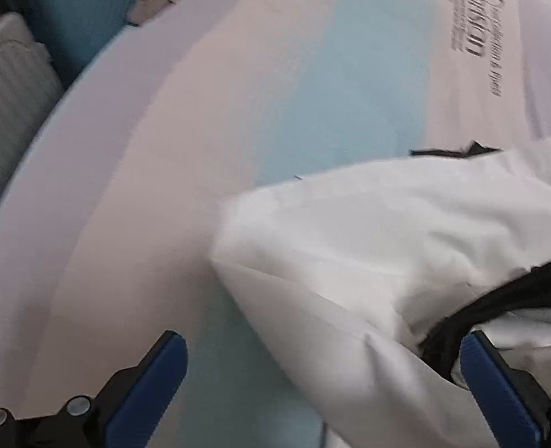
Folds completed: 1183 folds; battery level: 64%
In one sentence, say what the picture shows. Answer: The picture shows a gripper above a crumpled white cloth item with black strips, lying on a striped pastel covering.
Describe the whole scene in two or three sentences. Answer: A piece of white cloth with black strips on it lies loosely folded on a surface covered in wide pastel stripes. Two dark blue gripper fingers reach in from the bottom of the view. Some printed lettering shows on the striped material near the top right.
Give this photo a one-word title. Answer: Fabric
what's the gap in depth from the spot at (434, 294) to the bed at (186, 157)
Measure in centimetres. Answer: 10.3 cm
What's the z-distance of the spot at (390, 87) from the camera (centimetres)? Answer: 34.8 cm
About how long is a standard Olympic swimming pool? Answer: 50 metres
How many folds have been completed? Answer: 1183 folds have been completed.
